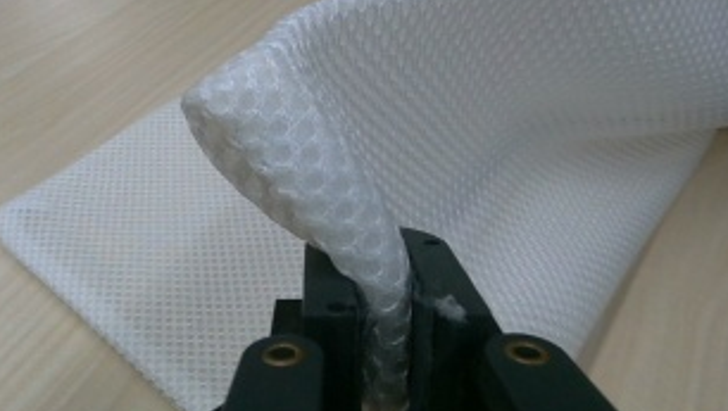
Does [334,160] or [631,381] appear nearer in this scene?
[334,160]

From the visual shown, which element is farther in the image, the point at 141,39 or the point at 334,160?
the point at 141,39

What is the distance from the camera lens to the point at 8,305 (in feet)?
0.683

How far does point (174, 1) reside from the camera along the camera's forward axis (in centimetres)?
38.6

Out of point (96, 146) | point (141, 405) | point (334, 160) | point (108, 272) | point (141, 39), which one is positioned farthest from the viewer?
point (141, 39)

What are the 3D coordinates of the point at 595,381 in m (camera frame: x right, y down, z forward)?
(0.084, 0.065, 0.190)

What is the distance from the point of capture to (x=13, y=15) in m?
0.375

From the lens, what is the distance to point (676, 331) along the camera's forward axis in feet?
0.672

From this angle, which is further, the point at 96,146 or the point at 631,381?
the point at 96,146

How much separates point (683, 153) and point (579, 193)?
0.073m

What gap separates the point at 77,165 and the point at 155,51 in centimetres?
11.1

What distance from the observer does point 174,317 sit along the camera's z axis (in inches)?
8.01

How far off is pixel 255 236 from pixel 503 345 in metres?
0.175

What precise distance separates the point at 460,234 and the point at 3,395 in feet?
0.601

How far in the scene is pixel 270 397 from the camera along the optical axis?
6.0cm

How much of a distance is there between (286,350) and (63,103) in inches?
11.74

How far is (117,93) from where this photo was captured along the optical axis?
0.307 metres

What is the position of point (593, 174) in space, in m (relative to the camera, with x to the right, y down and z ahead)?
(0.101, -0.013, 0.237)

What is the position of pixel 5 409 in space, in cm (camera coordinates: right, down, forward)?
(-13.3, 7.6, 17.8)

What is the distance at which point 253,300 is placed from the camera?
209 mm

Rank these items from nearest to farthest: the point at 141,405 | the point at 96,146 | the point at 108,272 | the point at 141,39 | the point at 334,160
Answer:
the point at 334,160 < the point at 141,405 < the point at 108,272 < the point at 96,146 < the point at 141,39

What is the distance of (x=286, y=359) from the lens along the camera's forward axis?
70 millimetres

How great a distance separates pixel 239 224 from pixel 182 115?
9.3cm
